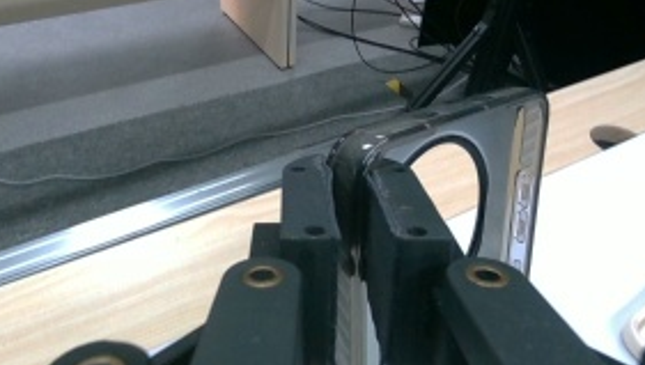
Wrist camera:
How far does the point at (171, 274) lie from the point of view of this shot in metres? 0.32
Estimate depth: the point at (363, 285). Answer in metres. 0.10
How far does the camera sit from the point at (597, 1) in metres? 1.23
From where this photo was taken, how far away is the point at (265, 180) in metres? 1.36
Which is further into the scene, the point at (306, 14) or the point at (58, 120)? point at (306, 14)
Please determine how far apart the point at (58, 120) and the point at (90, 106) are. Answer in metres. 0.11
